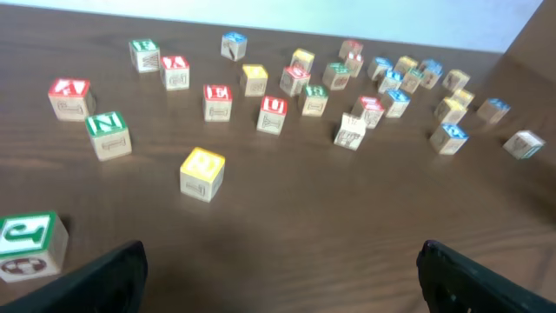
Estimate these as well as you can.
the surface at (x=351, y=218) z distance from camera ... 27.9 centimeters
the surface at (x=93, y=275) depth estimate ... 7.1 centimeters
the surface at (x=490, y=91) range from camera ... 61.7 centimeters
lens-to-surface at (x=261, y=224) distance ... 25.1 centimeters
